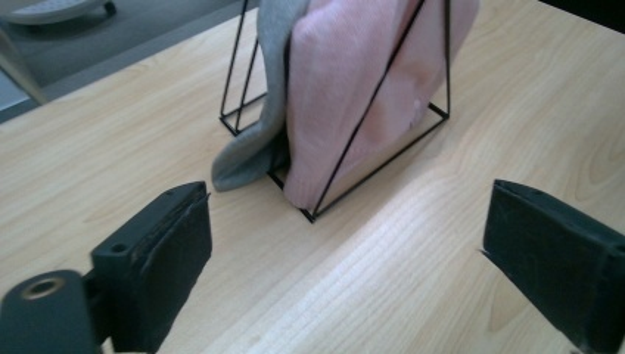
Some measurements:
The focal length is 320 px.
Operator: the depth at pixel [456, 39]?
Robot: Pixel [456, 39] sits about 23.5 cm away.
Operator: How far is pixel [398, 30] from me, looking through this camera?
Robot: Its depth is about 17.5 cm.
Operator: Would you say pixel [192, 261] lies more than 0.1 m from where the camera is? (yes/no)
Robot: no
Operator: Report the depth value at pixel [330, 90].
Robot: Close to 18.4 cm.
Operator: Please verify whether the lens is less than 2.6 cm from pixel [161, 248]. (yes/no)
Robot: no
